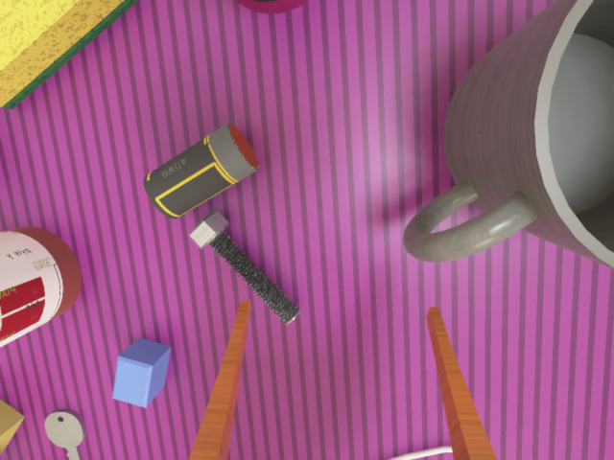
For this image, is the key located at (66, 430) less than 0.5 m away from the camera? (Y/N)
Y
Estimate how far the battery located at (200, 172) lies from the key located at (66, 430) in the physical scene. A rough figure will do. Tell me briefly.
About 0.19 m apart.
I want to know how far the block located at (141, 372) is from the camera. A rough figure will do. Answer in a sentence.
The block located at (141, 372) sits about 0.20 m away.
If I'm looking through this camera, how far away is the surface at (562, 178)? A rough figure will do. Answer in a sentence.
The depth is 0.18 m.
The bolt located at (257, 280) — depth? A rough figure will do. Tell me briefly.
About 0.20 m from the camera.
